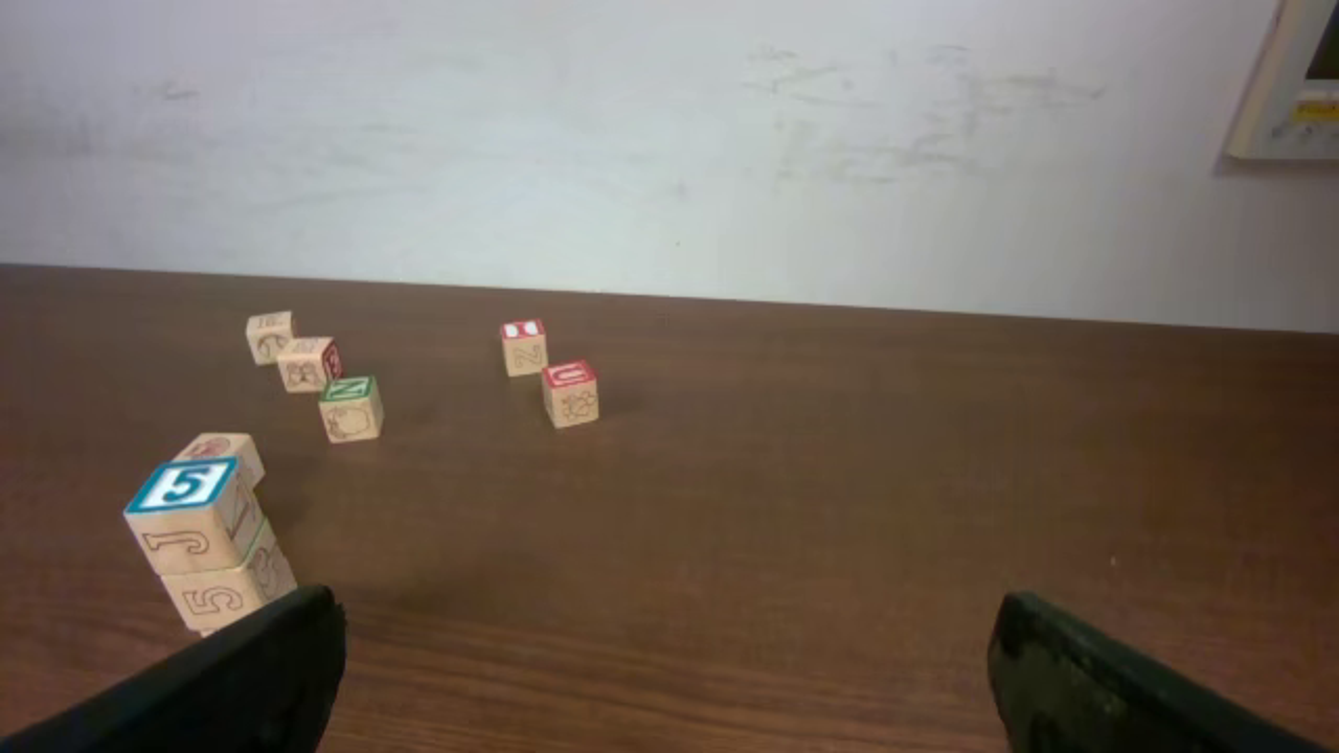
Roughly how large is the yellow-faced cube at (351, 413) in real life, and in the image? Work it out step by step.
True size ≈ 3.9 cm
Edges: (347, 380), (355, 440)
Size in the image = √((355 − 347)² + (440 − 380)²) = 61 px
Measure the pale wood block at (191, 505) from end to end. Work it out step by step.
True size ≈ 4.2 cm
Edges: (186, 460), (200, 570)
Size in the image = √((200 − 186)² + (570 − 460)²) = 111 px
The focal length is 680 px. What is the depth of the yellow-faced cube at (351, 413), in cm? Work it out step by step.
Distance from the camera = focal length × true size ÷ size in the image = 680 × 3.9 ÷ 61 = 43.5 cm
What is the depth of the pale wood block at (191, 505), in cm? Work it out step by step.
Distance from the camera = focal length × true size ÷ size in the image = 680 × 4.2 ÷ 111 = 25.7 cm
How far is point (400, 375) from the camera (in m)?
0.511
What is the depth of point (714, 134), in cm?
55.6
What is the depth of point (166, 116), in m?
0.610
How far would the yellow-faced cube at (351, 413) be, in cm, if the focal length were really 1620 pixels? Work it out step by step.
Distance from the camera = focal length × true size ÷ size in the image = 1620 × 3.9 ÷ 61 = 103.6 cm
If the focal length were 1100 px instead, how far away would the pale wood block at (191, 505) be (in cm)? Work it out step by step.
Distance from the camera = focal length × true size ÷ size in the image = 1100 × 4.2 ÷ 111 = 41.6 cm
